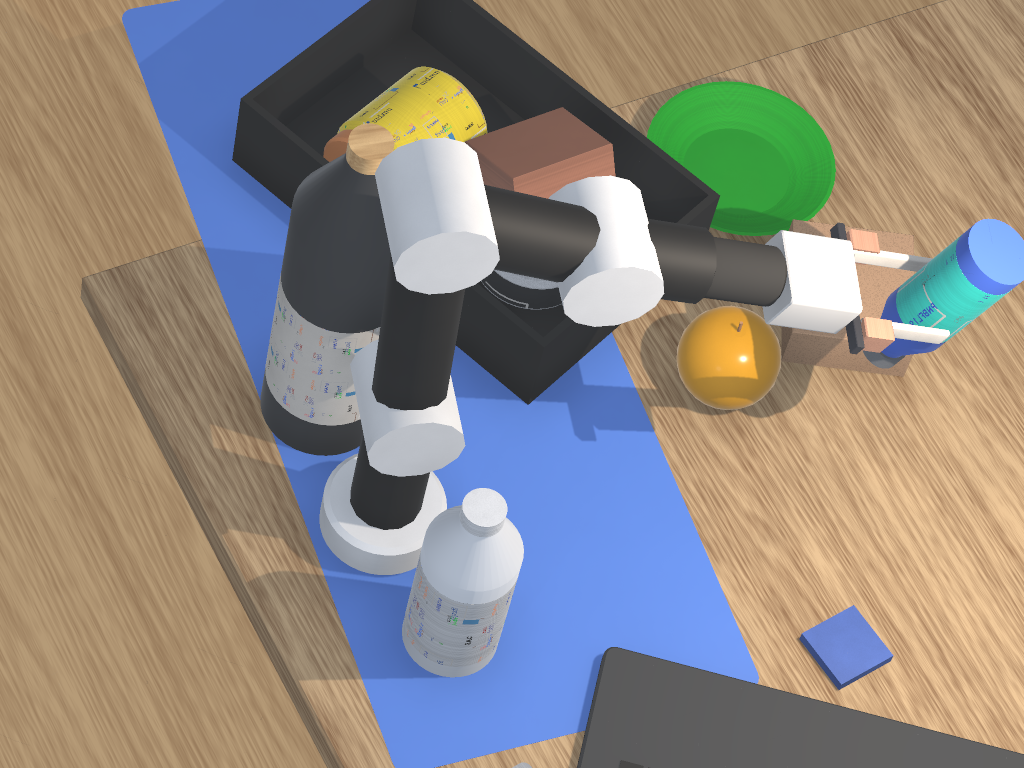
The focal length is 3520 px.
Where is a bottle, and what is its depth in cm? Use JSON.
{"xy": [954, 287], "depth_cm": 232.4}
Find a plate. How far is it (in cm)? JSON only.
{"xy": [749, 154], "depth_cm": 271.8}
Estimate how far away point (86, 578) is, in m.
3.233
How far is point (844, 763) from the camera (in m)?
2.421
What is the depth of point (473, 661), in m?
2.414
